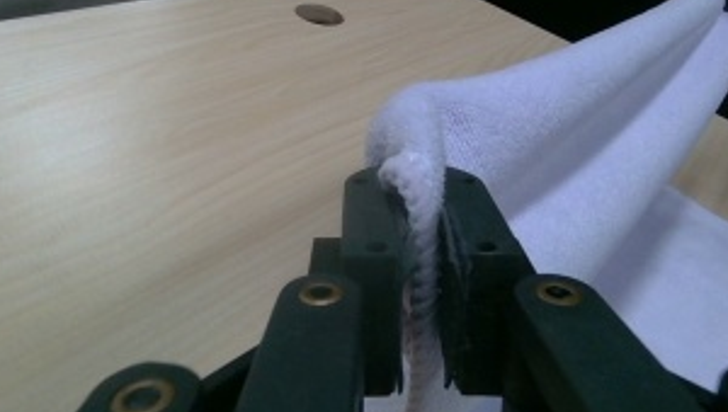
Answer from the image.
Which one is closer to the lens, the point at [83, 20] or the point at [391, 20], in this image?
the point at [83, 20]
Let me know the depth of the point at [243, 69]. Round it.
16 inches
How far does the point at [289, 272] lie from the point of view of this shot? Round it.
11 inches
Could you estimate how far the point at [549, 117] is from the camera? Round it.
7 inches
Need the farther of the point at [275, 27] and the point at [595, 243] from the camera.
the point at [275, 27]
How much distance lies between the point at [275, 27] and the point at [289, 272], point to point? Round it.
11 inches
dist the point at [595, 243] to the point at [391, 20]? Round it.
16 inches
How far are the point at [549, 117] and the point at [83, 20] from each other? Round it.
15 inches
